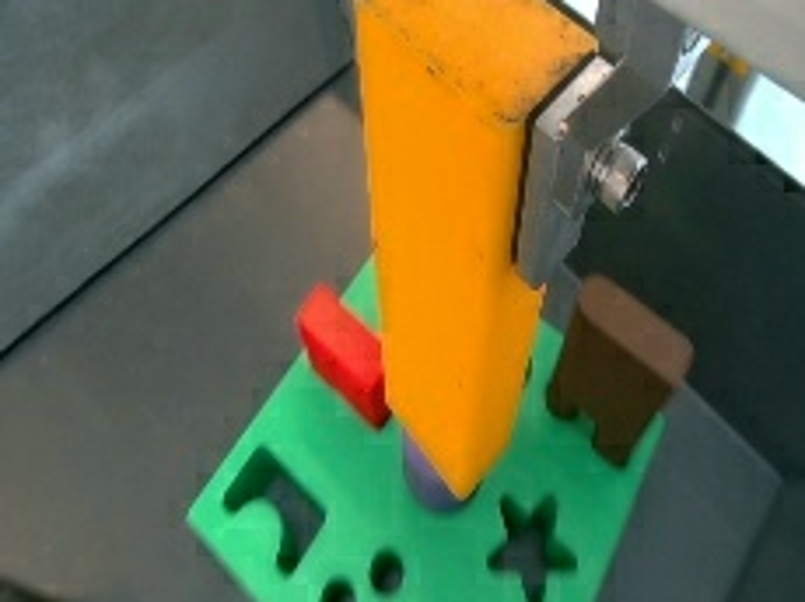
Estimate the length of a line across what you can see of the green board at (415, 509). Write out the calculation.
Actual size: about 23.9 cm
Opposite edges: (244, 442), (599, 581)
Size in pixels = sqrt((599 - 244)^2 + (581 - 442)^2) = 381 px
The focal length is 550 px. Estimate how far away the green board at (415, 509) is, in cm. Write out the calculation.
Depth = focal length * actual size / size in pixels = 550 * 23.9 / 381 = 34.5 cm
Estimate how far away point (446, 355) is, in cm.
18.8
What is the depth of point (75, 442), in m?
0.42
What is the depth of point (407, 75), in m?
0.13
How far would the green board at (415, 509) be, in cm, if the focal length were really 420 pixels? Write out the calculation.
Depth = focal length * actual size / size in pixels = 420 * 23.9 / 381 = 26.3 cm
